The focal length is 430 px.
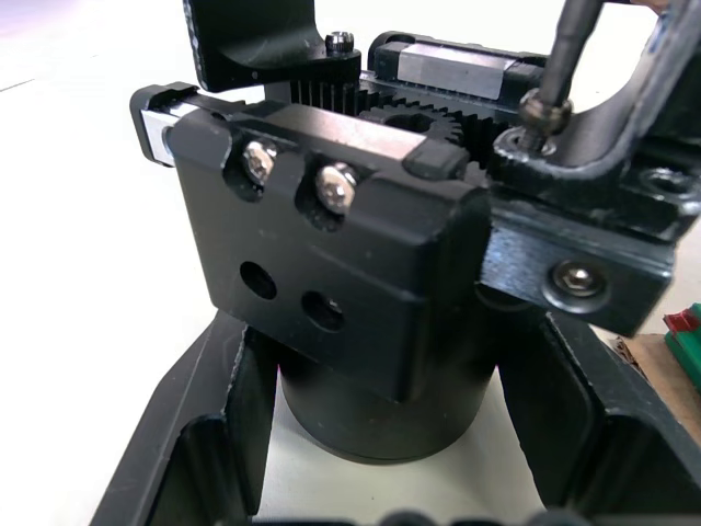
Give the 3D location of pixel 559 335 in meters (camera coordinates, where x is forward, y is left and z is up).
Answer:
(0.066, -0.032, -0.011)

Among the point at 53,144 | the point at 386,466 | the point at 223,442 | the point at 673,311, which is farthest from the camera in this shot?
the point at 53,144

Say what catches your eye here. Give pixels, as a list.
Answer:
- screw (544, 107)

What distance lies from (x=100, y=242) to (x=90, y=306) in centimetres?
2.8

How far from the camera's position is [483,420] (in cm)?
9.4

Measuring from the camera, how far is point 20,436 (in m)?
0.090

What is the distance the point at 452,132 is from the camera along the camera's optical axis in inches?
2.36

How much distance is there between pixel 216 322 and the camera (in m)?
0.071

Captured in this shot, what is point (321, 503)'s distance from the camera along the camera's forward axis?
0.082 m

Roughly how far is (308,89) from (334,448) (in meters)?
0.066

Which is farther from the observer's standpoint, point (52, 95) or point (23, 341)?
point (52, 95)

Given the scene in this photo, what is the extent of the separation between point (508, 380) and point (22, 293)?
12.7cm

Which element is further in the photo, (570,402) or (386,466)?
(386,466)

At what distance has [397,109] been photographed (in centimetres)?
6.5

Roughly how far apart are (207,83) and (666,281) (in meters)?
0.065

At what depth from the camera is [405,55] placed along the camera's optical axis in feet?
0.229

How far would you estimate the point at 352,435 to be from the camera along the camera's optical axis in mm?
76

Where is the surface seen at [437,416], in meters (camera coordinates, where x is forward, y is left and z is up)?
(0.072, -0.014, -0.026)
